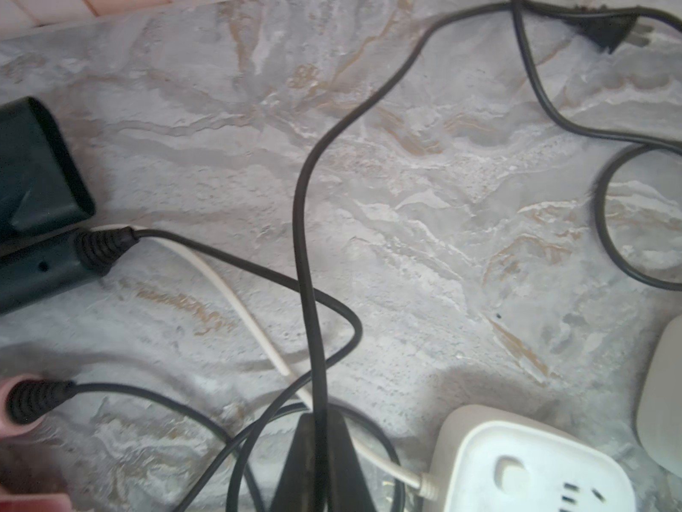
Is the spot at (x=121, y=383) less than 250 millimetres from the camera? (yes/no) Yes
Is distance camera to the spot at (x=490, y=404) smaller than 400 millimetres? (yes/no) Yes
the camera and the spot at (x=512, y=53) less than 100 millimetres apart? (yes/no) No
I want to know how far the spot at (x=437, y=225) is from the camera. A rough figure will do. Say it as you would aloud. Two hundred four millimetres
